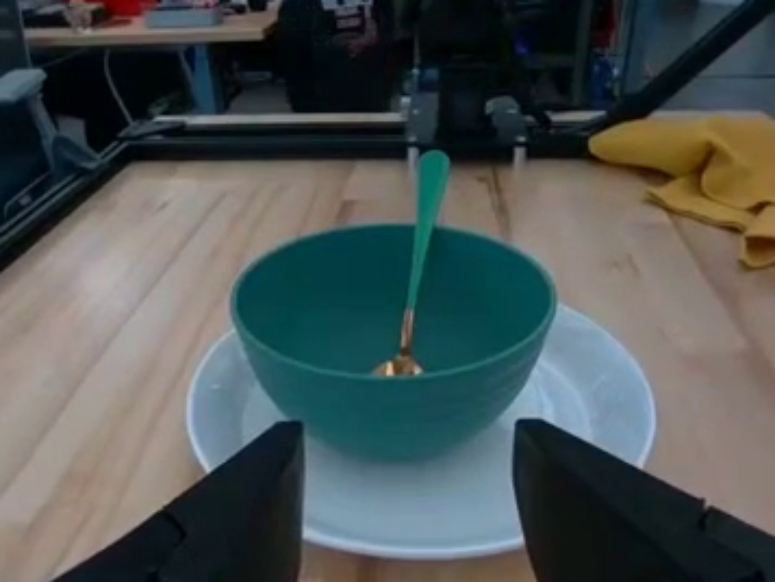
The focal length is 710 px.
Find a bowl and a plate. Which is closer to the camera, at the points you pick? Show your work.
Bowl: pixel (320, 289), depth ≈ 37.8 cm
Plate: pixel (422, 509), depth ≈ 30.7 cm
Comparison: 30.7 < 37.8
Answer: plate
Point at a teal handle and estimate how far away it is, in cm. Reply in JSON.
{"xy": [430, 170], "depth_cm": 38.2}
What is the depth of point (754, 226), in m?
0.535
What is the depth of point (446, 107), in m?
0.717
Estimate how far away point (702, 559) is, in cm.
6.4
